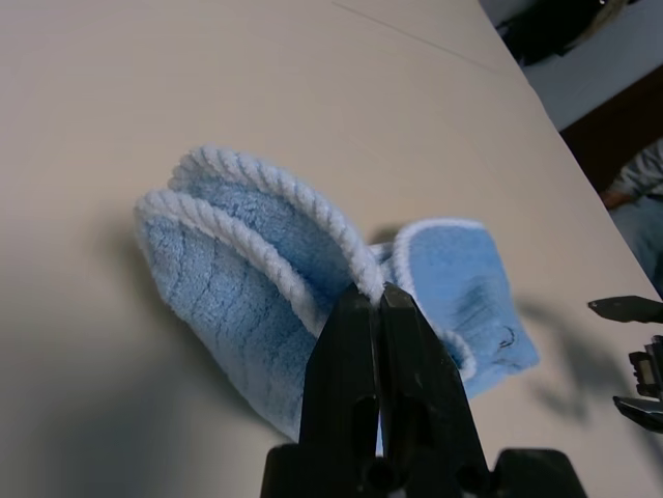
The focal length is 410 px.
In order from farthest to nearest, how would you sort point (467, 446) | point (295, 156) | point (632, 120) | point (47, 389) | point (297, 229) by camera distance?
point (632, 120) > point (295, 156) > point (47, 389) > point (297, 229) > point (467, 446)

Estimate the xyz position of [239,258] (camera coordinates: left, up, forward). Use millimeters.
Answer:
(29, -2, 126)

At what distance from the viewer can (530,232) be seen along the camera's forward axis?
1.560ft

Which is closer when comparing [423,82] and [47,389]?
[47,389]

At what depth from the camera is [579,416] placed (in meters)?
0.365

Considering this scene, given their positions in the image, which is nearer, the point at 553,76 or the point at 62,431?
the point at 62,431

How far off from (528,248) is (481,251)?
7.04 inches

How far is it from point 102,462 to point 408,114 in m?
0.394

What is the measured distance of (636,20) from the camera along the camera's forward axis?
62.43 inches

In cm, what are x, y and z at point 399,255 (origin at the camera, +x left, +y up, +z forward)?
(-4.5, -0.3, 27.4)

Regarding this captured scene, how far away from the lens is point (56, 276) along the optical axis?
177 millimetres

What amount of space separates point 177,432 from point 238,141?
181 millimetres

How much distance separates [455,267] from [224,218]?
0.211 m

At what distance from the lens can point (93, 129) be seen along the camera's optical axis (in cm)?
21.8

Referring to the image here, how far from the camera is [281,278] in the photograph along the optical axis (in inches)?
4.65

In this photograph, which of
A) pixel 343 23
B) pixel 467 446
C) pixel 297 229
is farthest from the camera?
pixel 343 23

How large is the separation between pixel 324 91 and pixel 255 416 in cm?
27.5

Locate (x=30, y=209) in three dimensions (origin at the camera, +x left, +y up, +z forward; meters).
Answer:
(0.137, 0.019, 0.183)

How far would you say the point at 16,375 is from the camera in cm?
15.5

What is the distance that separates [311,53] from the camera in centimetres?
37.5

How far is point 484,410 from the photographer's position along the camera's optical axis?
29.6cm

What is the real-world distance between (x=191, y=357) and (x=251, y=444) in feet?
0.165

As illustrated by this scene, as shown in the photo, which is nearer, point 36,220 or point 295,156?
point 36,220
